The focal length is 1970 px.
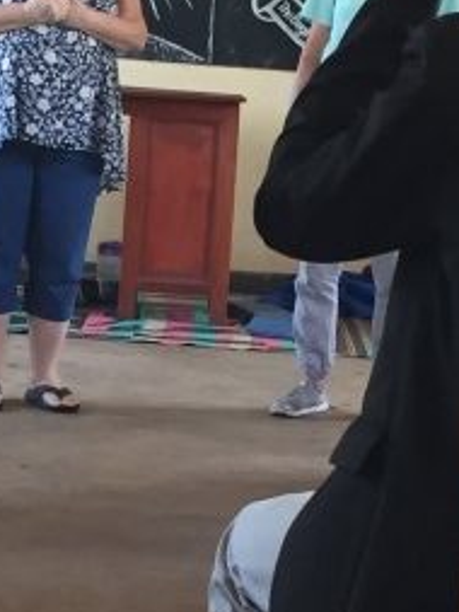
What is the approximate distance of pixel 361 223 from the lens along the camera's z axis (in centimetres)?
163

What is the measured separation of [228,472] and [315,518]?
303cm

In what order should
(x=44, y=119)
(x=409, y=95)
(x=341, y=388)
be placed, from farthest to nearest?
(x=341, y=388), (x=44, y=119), (x=409, y=95)

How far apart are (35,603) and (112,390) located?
7.67 feet

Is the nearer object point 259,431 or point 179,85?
point 259,431

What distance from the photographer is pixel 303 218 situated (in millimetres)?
1666

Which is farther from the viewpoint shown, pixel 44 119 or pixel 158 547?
pixel 44 119

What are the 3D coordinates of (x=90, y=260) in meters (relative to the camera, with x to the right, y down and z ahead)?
(-0.59, -0.19, 8.34)

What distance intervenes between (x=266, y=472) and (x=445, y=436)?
125 inches

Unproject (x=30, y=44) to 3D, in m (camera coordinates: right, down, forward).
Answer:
(-0.51, -0.67, 5.05)

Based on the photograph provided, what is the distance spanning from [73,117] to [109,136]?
13 cm

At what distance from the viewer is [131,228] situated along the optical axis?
7.49 meters

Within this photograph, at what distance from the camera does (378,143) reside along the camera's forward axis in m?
1.58

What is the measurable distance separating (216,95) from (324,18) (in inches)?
92.7

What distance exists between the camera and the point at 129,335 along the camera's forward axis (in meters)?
6.99

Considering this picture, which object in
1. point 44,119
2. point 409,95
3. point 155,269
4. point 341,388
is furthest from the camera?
point 155,269

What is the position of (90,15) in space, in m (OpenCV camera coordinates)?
(-0.35, -0.74, 5.03)

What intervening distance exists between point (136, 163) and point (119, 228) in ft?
3.33

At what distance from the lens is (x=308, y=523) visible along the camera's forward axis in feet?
5.58

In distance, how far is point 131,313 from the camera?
7487mm

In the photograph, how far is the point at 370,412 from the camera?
5.41 feet

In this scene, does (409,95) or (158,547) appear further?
(158,547)

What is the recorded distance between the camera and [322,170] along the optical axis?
1.65 meters
